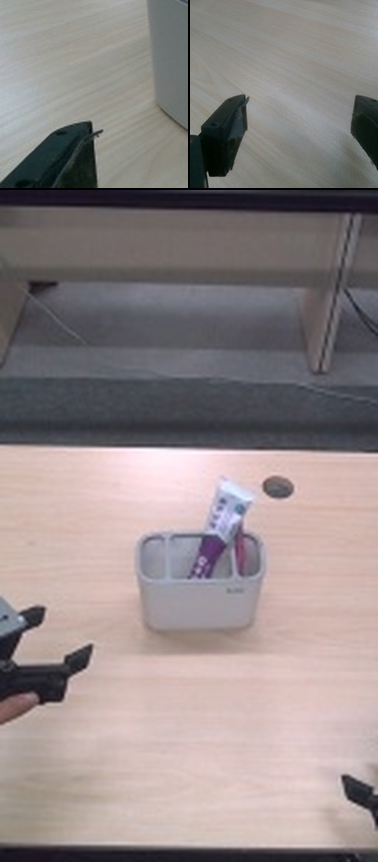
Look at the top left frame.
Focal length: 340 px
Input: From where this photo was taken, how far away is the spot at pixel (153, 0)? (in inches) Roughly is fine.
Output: approx. 8 in
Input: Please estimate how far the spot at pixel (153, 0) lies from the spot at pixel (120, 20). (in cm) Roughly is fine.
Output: approx. 18 cm
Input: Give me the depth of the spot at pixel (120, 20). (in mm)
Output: approx. 395 mm
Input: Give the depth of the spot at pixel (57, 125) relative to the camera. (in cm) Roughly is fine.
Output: approx. 28 cm
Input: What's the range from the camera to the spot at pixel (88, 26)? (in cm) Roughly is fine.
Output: approx. 39 cm
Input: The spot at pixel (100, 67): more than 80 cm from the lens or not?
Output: no
